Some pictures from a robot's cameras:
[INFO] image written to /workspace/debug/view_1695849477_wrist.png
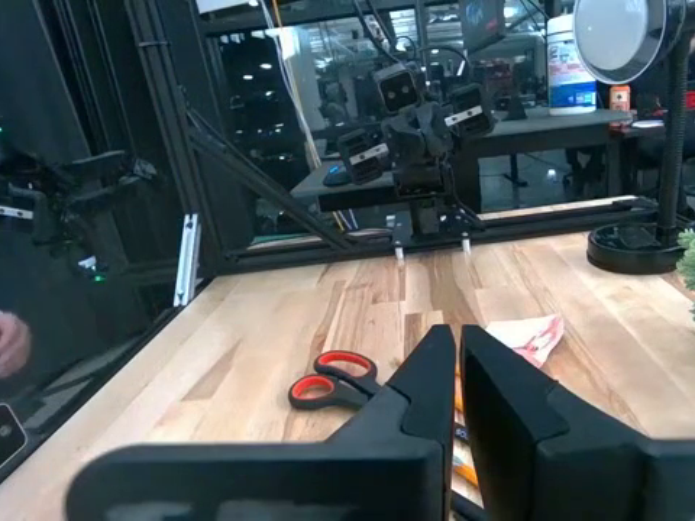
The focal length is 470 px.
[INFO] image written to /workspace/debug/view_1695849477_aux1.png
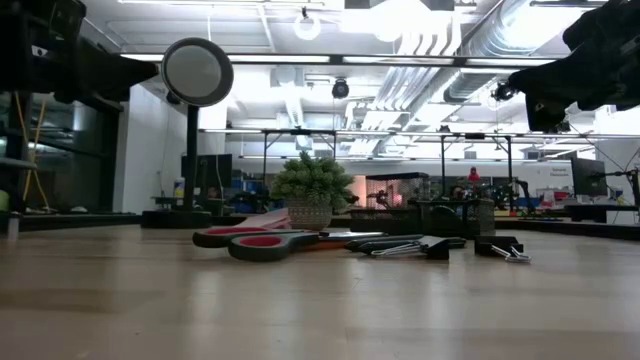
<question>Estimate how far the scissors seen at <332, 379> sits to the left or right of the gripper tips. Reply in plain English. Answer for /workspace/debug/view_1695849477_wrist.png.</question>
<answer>To line the gripper up with the scissors seen at <332, 379>, it needs to move 8.5 centimeters to the left.</answer>
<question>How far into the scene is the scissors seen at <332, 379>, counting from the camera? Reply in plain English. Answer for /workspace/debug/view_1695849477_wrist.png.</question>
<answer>From where the picture was taken, the scissors seen at <332, 379> is about 41.1 centimeters away.</answer>
